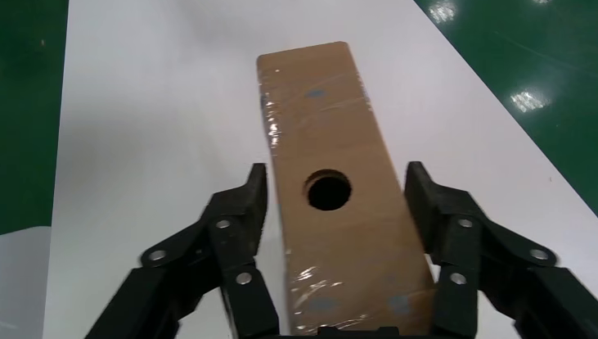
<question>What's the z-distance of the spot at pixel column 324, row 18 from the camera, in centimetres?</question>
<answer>59.2 centimetres</answer>
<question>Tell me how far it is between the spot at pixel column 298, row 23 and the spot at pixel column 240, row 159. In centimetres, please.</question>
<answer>27.9 centimetres</answer>
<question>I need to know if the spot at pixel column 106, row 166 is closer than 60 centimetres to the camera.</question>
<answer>yes</answer>
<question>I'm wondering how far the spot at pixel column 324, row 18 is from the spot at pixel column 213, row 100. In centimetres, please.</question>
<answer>24.4 centimetres</answer>
